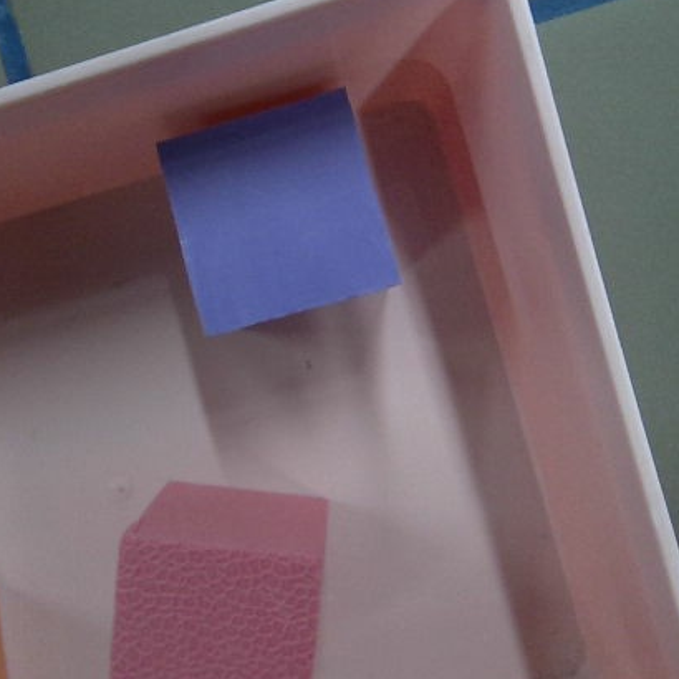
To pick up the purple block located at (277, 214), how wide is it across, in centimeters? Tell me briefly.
The purple block located at (277, 214) measures 5.9cm across.
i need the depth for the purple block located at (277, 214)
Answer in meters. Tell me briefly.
The estimated depth of the purple block located at (277, 214) from the camera is 0.227m.
